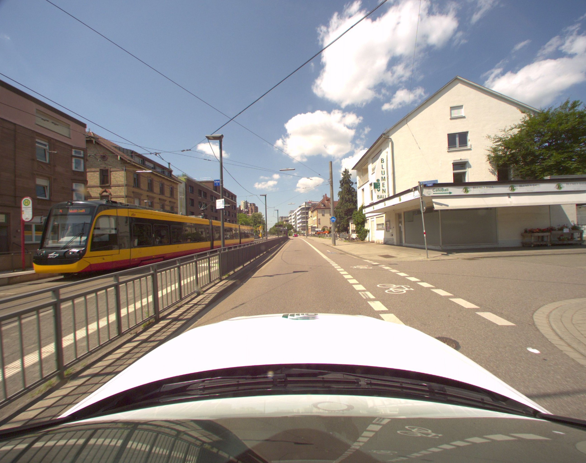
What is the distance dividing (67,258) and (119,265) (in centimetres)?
176

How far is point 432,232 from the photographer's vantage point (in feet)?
46.1

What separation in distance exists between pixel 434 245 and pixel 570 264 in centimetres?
630

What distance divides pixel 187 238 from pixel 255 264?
14299mm

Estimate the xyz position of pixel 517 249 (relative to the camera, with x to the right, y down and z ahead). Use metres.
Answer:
(12.17, 1.03, 12.10)

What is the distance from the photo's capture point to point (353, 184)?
5084cm

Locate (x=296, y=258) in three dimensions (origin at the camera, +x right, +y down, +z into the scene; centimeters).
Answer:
(-5, 169, 1304)

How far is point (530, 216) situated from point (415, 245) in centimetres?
642

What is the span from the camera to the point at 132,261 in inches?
440

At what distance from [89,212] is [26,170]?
17.9m

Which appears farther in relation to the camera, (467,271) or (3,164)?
(3,164)

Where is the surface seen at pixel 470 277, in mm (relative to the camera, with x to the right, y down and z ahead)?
(4984, 1350, 6319)

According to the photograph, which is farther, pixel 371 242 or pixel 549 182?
pixel 371 242

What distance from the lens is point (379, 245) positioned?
19.9m

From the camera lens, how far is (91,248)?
930 cm

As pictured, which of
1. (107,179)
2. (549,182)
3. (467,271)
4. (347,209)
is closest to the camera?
(467,271)

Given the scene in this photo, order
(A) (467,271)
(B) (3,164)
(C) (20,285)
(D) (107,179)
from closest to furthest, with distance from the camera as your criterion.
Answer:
1. (A) (467,271)
2. (C) (20,285)
3. (B) (3,164)
4. (D) (107,179)

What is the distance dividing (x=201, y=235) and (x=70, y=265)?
38.9 ft

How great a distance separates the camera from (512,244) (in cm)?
1323

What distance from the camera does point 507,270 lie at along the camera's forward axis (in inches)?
276

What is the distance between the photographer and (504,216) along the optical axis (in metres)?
13.3

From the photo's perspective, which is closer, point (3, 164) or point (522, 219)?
point (522, 219)

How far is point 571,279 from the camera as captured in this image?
5.72 meters
